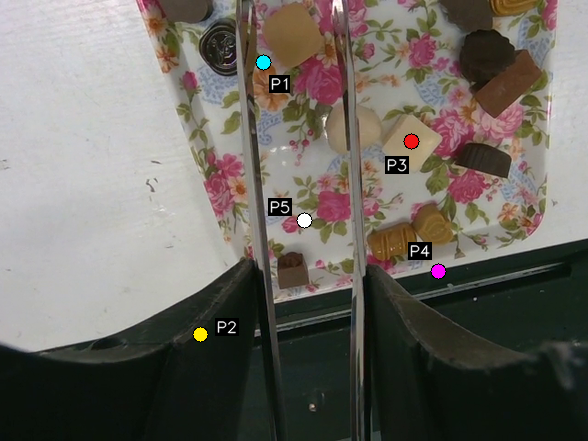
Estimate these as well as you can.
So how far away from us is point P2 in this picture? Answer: 83 mm
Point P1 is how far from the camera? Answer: 224 mm
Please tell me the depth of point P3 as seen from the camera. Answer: 232 mm
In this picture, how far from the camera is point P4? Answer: 302 mm
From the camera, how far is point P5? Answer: 269 mm
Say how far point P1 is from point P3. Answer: 96 mm
